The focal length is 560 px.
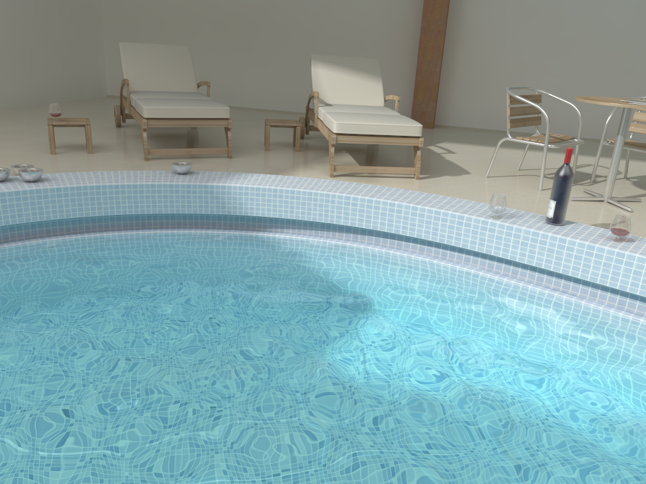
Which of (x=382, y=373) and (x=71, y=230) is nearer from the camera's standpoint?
(x=382, y=373)

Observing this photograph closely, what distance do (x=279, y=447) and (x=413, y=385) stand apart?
2.07 feet

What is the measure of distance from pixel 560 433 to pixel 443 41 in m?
5.94

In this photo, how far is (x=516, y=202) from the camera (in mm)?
3942

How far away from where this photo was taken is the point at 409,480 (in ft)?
5.60

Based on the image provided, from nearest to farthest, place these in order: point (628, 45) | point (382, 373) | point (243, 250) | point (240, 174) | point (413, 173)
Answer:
point (382, 373)
point (243, 250)
point (240, 174)
point (413, 173)
point (628, 45)

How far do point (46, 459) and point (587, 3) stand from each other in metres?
7.30

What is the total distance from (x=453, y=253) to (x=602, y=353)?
1156mm

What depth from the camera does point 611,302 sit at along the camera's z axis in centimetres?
301

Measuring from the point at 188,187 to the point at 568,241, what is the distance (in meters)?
2.29

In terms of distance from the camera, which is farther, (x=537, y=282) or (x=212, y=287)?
(x=537, y=282)

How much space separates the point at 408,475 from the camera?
1728 mm

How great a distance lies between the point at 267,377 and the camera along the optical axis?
2.18 m

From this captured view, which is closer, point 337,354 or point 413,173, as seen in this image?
point 337,354

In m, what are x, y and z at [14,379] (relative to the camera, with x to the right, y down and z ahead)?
(-1.14, 0.51, 2.07)

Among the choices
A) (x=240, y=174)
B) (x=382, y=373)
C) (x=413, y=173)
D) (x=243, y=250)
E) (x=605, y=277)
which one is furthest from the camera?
(x=413, y=173)

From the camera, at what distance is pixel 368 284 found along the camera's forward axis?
3.08 meters

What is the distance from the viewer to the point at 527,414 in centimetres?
206

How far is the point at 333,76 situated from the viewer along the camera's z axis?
552 centimetres

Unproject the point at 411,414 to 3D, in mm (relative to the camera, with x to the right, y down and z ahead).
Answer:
(320, 622, 2017)

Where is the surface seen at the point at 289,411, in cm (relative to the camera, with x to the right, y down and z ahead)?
(-12, 60, 199)

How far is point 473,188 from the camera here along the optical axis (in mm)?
4264

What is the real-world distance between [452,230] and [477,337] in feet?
3.01
